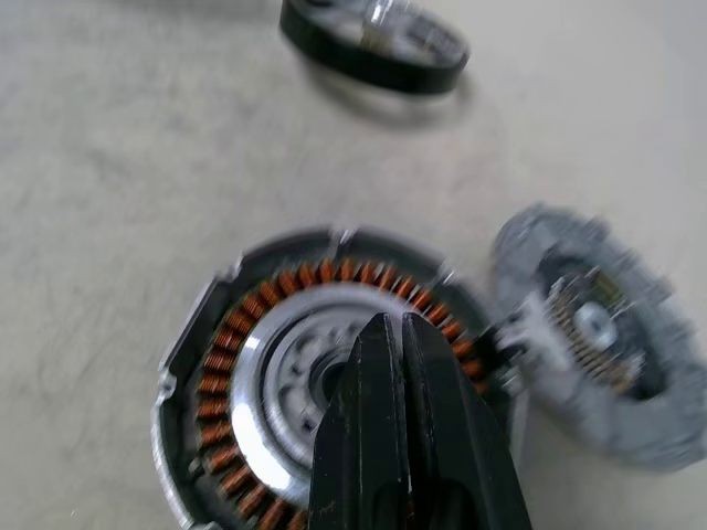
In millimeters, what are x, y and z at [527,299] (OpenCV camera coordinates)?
(55, 11, 134)

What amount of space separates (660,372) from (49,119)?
24.2cm

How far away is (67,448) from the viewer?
0.374 ft

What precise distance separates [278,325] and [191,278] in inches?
2.00

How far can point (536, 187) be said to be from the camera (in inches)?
7.90

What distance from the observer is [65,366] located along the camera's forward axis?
124mm

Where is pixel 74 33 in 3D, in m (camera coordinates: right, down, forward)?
(-0.124, -0.105, 0.194)

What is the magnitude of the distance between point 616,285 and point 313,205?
0.393 ft

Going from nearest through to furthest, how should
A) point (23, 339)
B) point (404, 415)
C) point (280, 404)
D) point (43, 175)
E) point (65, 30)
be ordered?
point (404, 415) → point (280, 404) → point (23, 339) → point (43, 175) → point (65, 30)

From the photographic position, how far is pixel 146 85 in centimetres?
18.6

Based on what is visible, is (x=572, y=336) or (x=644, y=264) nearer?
(x=572, y=336)

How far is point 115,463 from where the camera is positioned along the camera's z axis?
0.375 ft

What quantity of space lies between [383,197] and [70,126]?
126mm

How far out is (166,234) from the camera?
152 mm

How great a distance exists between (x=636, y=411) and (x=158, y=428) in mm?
136

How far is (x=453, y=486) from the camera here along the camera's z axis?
5.8 cm

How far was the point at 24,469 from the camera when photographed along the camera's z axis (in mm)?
110

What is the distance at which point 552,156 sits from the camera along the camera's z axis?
21.5 cm

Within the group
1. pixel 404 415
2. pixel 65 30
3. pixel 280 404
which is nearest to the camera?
pixel 404 415

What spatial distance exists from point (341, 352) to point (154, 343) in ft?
0.203

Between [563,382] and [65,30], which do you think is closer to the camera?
[563,382]

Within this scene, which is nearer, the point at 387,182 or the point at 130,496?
the point at 130,496

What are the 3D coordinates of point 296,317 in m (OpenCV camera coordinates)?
(-0.013, 0.013, 0.111)
